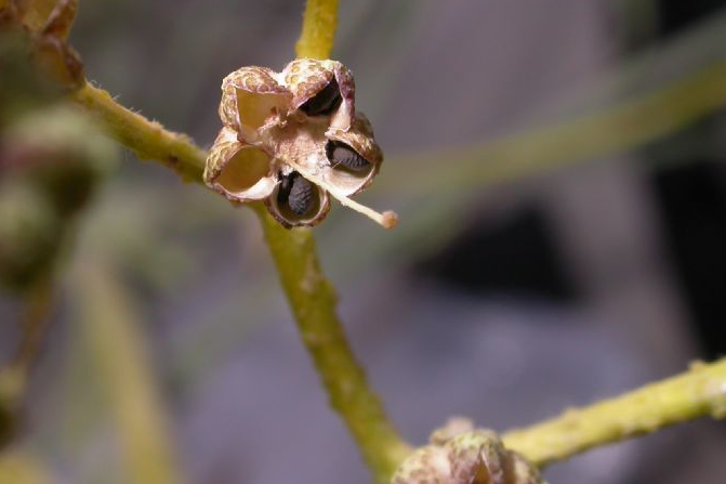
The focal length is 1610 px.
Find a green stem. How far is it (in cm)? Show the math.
Location: (331, 347)
Edge pixels: (260, 210), (387, 481)
Span in the image = sqrt((387 - 260)^2 + (481 - 210)^2) = 299 px
Real span ≈ 1.4 cm
Depth = focal length * real span / span in the image = 1610 * 1.4 / 299 = 7.5 cm
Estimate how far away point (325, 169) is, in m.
0.066
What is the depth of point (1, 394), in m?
0.089
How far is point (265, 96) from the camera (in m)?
0.067
